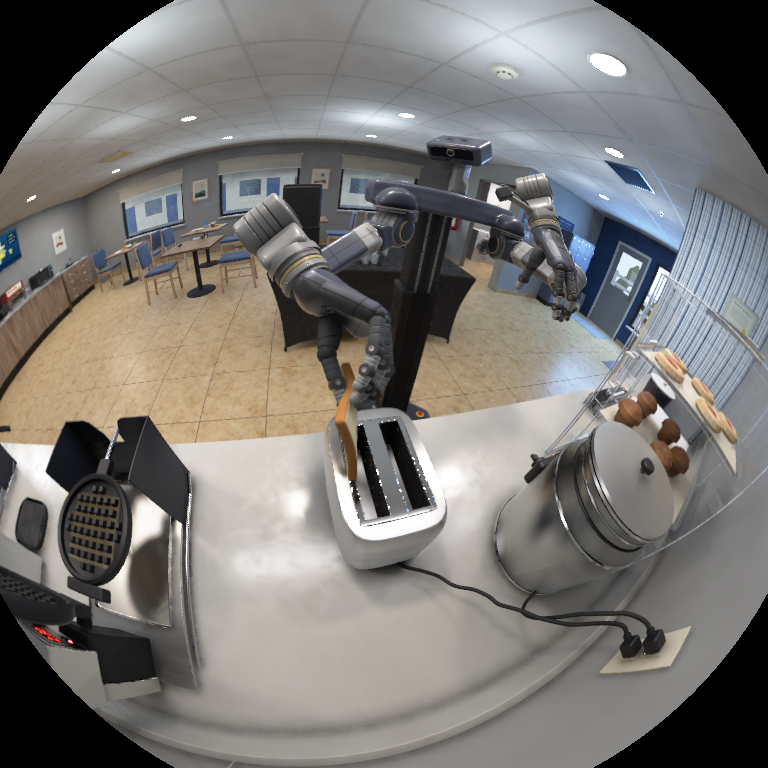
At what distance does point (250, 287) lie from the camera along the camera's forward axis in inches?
127.72

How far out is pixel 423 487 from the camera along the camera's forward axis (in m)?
0.337

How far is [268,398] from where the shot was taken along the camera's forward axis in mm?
1825

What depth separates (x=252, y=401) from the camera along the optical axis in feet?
5.834

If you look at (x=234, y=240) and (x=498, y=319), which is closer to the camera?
(x=498, y=319)

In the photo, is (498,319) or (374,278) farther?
(498,319)

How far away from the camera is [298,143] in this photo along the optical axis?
3634mm

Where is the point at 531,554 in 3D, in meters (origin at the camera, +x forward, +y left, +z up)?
(0.320, -0.241, -0.278)

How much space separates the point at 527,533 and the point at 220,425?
1842mm

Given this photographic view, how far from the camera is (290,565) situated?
14.29 inches

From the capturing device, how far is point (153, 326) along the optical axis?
232.9 cm

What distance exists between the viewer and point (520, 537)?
0.354 m

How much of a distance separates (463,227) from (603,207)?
3.113m

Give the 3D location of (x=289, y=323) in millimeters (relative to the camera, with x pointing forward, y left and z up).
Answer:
(2109, 805, 516)

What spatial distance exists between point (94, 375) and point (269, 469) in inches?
121.77

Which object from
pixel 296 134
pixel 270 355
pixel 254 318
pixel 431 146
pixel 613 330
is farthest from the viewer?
pixel 613 330

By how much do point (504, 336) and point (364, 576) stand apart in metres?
3.274

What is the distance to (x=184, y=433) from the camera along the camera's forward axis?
4.772ft

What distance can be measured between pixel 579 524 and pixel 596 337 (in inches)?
214.85

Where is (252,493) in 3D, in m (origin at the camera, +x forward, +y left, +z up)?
(0.450, 0.262, -0.219)

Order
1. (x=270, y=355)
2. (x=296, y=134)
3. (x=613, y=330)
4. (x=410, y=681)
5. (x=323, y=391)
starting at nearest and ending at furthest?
(x=410, y=681) < (x=323, y=391) < (x=270, y=355) < (x=296, y=134) < (x=613, y=330)

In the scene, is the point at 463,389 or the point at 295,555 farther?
the point at 463,389

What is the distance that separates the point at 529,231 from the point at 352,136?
363.8cm
